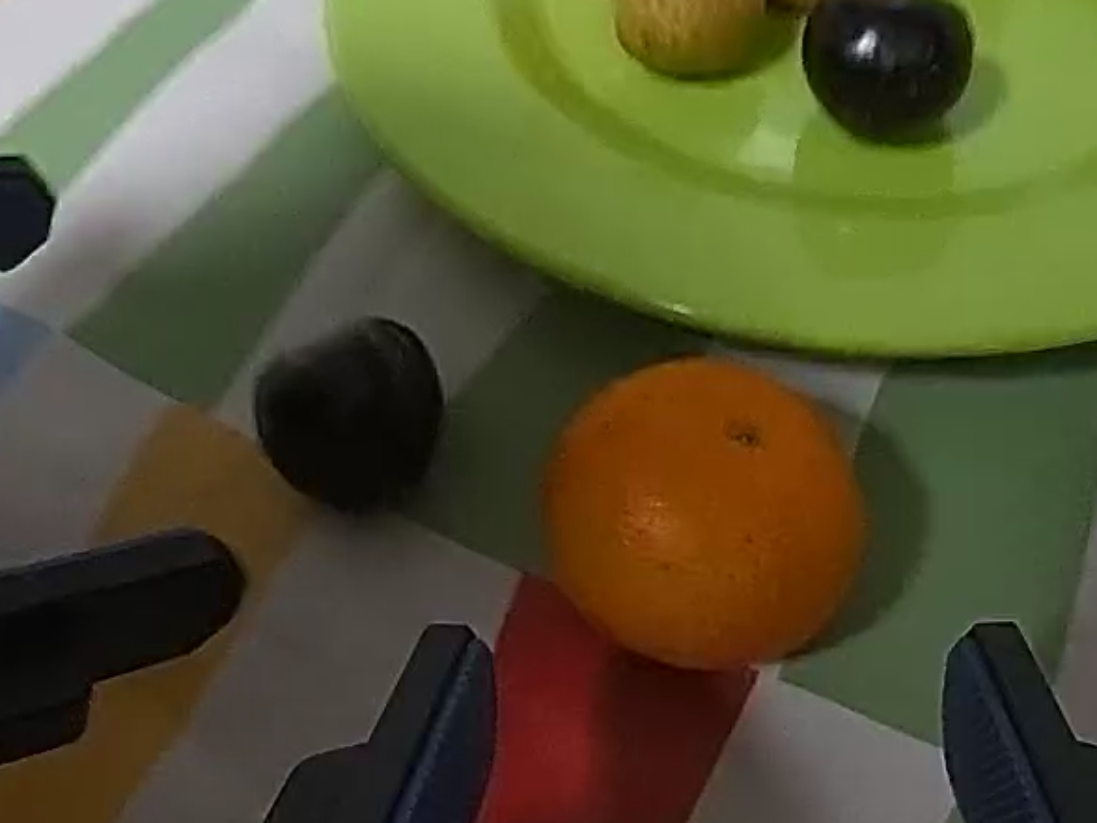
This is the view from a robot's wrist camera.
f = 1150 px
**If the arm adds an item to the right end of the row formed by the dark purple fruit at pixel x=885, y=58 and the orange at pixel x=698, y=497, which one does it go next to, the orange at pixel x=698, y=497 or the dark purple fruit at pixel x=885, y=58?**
The dark purple fruit.

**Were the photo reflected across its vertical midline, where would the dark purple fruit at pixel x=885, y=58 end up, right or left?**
Left.

